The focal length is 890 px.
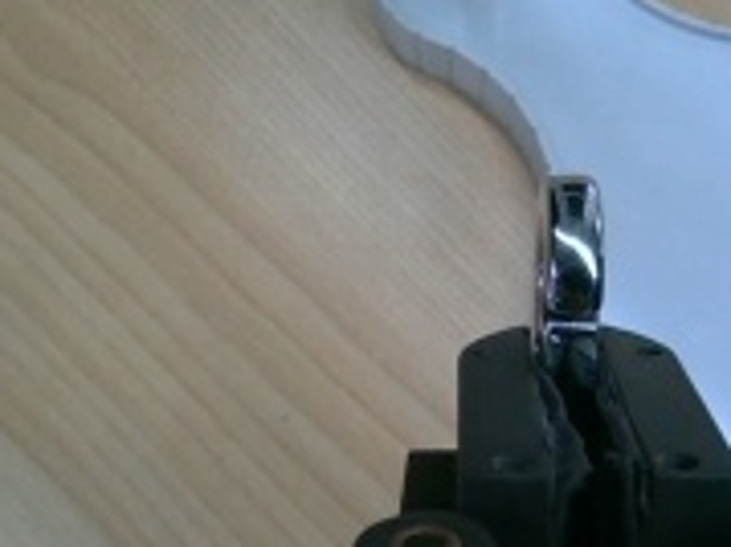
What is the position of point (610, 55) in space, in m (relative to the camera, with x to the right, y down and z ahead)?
(0.063, -0.056, 0.226)

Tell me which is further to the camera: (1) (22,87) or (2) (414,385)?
(1) (22,87)

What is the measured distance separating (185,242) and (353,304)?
0.154 ft

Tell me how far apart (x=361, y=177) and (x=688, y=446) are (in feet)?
0.548

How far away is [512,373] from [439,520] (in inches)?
1.18

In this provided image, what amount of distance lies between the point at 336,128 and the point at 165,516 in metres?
0.108

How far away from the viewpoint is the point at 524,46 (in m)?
0.230

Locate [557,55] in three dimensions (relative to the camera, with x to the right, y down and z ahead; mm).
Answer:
(50, -56, 228)

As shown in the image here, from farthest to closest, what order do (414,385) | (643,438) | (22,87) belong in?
(22,87) > (414,385) > (643,438)

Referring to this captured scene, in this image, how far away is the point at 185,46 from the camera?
0.257 meters

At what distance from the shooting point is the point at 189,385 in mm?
224

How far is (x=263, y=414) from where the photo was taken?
0.718 feet

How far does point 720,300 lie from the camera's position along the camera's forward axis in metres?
0.201

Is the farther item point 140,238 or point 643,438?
point 140,238

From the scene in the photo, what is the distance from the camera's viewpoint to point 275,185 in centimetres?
23.9

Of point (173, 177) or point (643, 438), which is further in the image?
point (173, 177)

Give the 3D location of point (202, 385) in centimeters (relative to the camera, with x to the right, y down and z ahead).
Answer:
(-3.9, 2.8, 22.4)

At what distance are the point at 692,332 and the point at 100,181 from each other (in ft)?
0.514

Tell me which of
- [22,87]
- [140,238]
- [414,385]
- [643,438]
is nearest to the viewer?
[643,438]

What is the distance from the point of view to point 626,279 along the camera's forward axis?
0.673 ft

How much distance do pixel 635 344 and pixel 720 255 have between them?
0.369ft

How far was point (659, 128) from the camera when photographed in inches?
8.56

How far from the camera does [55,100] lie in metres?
0.257
